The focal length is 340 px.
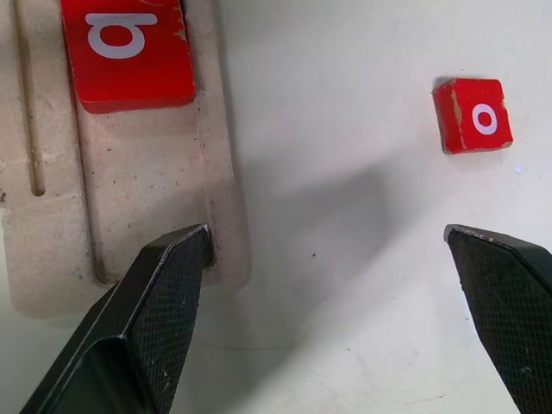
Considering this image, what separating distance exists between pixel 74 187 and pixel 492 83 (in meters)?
0.193

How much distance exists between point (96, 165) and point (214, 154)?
3.7 cm

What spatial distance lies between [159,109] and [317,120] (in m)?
0.065

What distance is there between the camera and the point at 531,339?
68mm

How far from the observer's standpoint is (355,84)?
0.505 feet

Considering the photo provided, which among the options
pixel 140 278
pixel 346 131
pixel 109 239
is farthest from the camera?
pixel 346 131

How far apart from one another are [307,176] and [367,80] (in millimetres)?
57

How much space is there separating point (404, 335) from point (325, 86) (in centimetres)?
11.5

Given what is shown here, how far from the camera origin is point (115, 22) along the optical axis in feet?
0.335

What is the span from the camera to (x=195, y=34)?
0.119m

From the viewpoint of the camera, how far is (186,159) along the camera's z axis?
0.113 meters

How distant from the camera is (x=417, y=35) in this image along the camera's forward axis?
17.0 cm

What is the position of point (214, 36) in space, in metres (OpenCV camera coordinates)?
(-0.021, -0.062, 0.124)

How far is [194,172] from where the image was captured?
114 mm

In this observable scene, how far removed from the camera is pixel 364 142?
0.502ft

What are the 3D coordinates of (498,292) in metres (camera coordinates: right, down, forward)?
(0.052, 0.020, 0.077)

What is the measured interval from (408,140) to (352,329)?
9.1 centimetres

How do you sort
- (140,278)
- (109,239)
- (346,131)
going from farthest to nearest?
1. (346,131)
2. (109,239)
3. (140,278)

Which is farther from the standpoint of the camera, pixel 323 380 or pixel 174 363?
pixel 323 380

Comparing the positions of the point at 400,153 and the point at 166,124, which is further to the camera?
the point at 400,153

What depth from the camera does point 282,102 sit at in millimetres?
137

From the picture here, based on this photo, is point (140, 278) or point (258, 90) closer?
point (140, 278)

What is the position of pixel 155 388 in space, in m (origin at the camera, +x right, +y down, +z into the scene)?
(-0.022, 0.034, 0.064)
